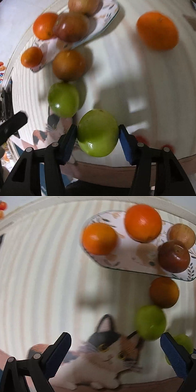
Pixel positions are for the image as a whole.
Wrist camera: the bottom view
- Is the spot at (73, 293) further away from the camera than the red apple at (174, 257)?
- Yes
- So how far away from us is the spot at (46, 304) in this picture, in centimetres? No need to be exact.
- 21 cm from the camera.
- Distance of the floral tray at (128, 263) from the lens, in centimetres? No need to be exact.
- The depth is 19 cm.
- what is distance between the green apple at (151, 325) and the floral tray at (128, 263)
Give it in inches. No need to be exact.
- Close to 5 in.
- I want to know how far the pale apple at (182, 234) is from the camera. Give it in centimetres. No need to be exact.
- Roughly 15 cm from the viewpoint.
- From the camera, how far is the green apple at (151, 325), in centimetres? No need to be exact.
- The depth is 14 cm.
